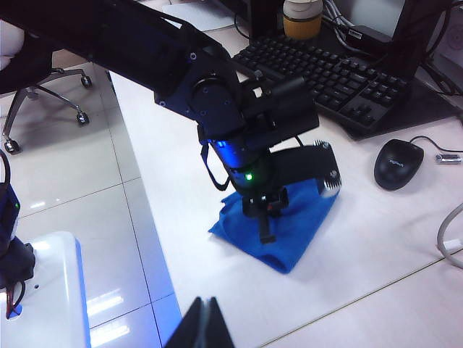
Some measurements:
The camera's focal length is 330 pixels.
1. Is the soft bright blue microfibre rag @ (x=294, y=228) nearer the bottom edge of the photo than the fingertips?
no
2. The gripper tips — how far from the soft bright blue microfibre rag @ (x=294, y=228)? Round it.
~15 in
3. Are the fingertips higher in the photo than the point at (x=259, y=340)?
yes
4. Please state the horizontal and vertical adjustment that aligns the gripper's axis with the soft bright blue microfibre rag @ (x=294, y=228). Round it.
right 3 in, then down 9 in
